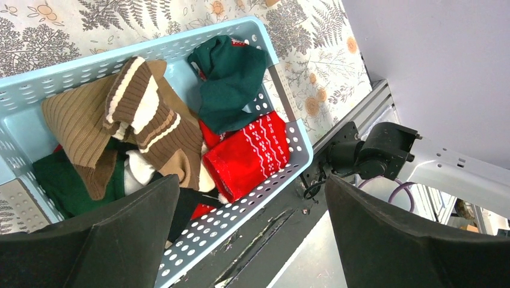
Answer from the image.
(1) If the gripper's fingertips are the origin and the axes are the camera's (x right, y down, z forward), what are the brown sock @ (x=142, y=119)'s coordinates in centimetres?
Solution: (-9.3, -4.2, 6.8)
